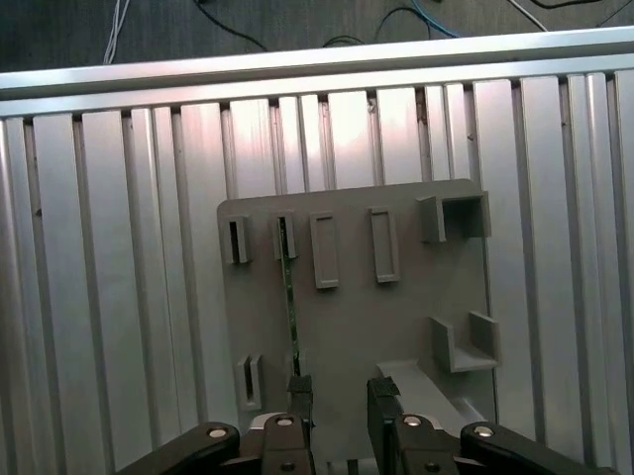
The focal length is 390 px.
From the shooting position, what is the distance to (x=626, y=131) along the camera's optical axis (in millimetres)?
321

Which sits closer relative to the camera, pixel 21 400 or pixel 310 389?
pixel 310 389

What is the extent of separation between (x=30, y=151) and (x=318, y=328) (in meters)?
0.277

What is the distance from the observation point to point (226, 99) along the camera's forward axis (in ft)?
1.040

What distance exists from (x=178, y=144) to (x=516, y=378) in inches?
13.32

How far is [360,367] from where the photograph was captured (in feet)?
1.029

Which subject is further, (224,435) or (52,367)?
(52,367)

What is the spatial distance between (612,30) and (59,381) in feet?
1.753

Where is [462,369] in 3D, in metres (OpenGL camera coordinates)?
(0.104, -0.089, -0.276)

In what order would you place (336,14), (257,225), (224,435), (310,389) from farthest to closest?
(336,14)
(257,225)
(310,389)
(224,435)

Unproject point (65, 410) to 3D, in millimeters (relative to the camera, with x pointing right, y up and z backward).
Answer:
(-203, -136, -316)

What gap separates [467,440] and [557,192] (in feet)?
0.928

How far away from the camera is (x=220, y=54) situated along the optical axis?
3.735 feet

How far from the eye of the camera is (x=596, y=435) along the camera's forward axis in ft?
1.061

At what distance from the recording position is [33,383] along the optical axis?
0.316m

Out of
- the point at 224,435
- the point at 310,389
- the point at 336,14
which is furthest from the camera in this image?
the point at 336,14

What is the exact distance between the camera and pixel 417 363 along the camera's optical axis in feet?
1.029

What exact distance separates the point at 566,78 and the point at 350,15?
0.979 m

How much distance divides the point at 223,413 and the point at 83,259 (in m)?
0.169

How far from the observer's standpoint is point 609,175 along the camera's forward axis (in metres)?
0.322

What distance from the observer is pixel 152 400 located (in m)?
0.319

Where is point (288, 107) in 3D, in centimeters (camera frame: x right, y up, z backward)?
(-2.1, 11.0, -31.7)

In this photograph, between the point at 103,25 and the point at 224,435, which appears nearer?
the point at 224,435
